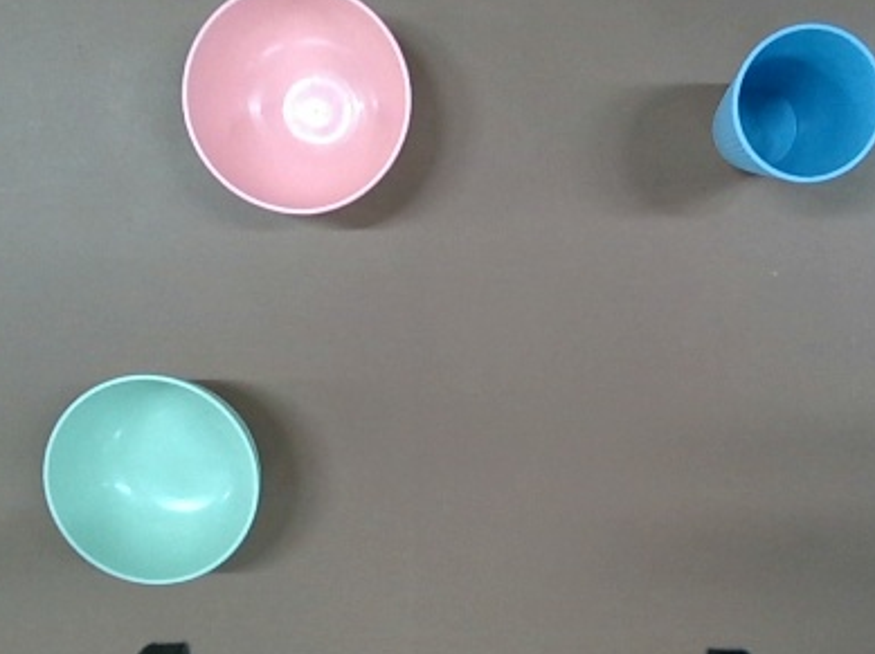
| the pale green bowl real width (m) | 0.134 |
